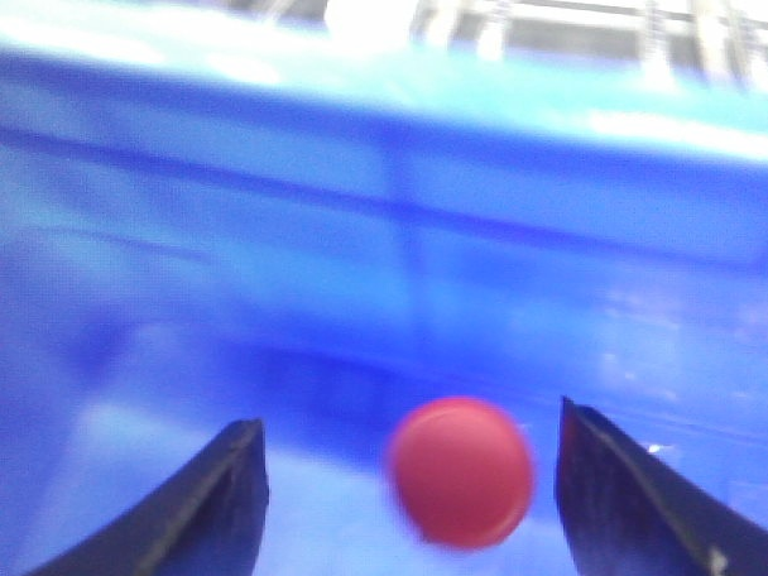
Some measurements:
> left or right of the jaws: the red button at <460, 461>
right
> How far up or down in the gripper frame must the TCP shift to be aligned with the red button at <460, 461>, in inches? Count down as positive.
1.4
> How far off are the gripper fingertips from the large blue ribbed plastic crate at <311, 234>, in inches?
3.0
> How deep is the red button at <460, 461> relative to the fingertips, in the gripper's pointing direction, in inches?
1.9
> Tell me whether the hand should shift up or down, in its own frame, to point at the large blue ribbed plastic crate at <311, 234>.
up
